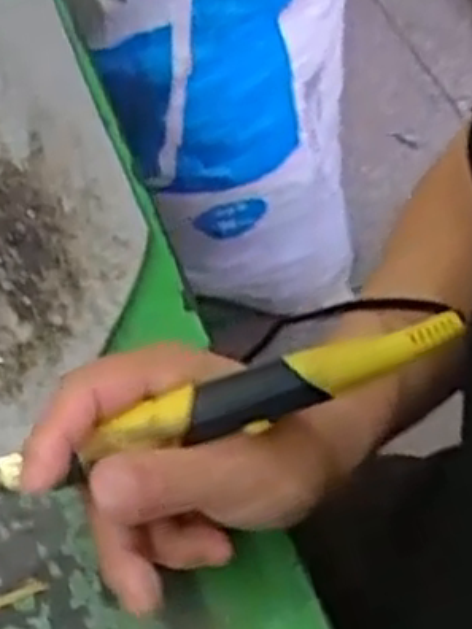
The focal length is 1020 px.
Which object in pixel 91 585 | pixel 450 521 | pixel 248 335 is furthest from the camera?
pixel 248 335

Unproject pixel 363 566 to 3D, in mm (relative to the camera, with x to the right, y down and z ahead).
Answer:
(55, 110, 471)

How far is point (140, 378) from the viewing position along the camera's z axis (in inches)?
13.37

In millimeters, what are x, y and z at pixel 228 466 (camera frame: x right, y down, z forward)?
(-3, 49, 342)

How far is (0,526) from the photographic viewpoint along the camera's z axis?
395 mm

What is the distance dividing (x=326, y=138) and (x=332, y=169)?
0.245 ft

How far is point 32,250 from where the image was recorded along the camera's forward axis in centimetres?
45.7

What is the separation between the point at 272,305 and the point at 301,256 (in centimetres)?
8.6

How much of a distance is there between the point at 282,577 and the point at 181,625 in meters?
0.042

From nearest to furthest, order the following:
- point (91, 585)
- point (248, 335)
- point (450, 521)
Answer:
1. point (91, 585)
2. point (450, 521)
3. point (248, 335)

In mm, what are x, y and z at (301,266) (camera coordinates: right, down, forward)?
(77, -59, 1248)

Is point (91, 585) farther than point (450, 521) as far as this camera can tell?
No

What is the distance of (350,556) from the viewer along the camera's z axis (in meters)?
0.472

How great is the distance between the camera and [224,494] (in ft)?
1.117

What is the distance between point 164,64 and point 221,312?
50.6 centimetres

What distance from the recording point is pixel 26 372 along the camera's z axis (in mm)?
419

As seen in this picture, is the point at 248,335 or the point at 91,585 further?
the point at 248,335

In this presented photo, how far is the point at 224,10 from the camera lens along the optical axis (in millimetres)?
788

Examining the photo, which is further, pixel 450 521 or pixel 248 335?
pixel 248 335

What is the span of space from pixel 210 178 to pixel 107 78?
21.7 cm

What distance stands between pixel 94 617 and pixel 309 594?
3.15 inches

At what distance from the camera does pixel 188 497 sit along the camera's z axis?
33.5cm

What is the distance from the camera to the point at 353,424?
371 mm
